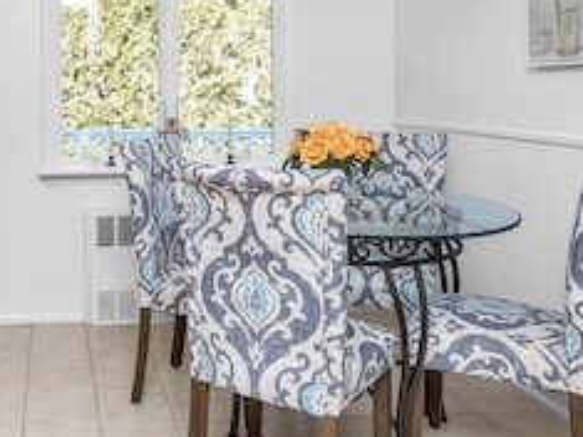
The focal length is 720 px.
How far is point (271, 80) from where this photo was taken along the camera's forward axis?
3846mm

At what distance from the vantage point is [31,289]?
350cm

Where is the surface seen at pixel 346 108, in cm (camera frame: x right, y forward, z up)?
(26, 390, 58)

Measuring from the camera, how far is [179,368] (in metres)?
3.08

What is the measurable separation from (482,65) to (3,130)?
2.17 metres

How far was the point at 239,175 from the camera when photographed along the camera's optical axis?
1.76 m

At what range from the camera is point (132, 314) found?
142 inches

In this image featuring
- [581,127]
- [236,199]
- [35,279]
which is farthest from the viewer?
[35,279]

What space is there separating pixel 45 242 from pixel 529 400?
7.01 ft

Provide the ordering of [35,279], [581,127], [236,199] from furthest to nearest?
1. [35,279]
2. [581,127]
3. [236,199]

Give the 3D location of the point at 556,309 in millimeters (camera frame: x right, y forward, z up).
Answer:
(863, 2869, -283)

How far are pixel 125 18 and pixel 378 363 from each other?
2225mm

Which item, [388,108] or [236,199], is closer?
[236,199]

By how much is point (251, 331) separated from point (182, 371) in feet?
4.08

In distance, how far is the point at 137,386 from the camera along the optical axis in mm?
2719

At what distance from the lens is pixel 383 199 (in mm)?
2637

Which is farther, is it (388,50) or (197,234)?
(388,50)

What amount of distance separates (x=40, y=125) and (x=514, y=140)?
2070 mm

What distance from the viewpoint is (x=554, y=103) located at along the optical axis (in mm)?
2780

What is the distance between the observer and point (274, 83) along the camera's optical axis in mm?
3842

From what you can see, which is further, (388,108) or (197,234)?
(388,108)

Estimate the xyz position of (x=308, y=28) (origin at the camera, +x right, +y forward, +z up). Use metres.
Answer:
(0.08, 3.78, 0.98)

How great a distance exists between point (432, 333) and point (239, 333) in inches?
23.5
